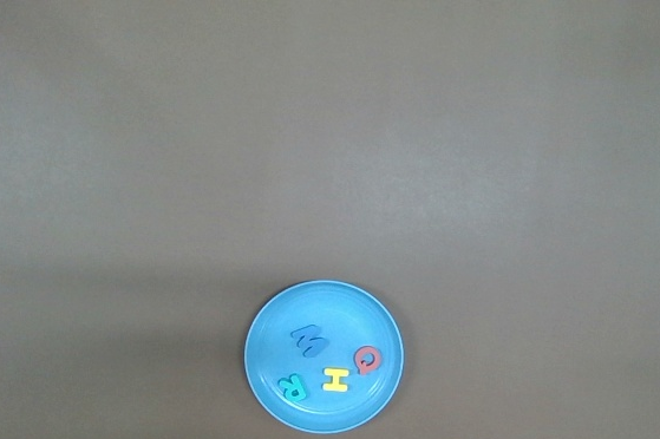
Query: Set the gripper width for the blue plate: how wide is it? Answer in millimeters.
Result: roughly 197 mm
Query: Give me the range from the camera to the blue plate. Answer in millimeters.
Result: roughly 585 mm
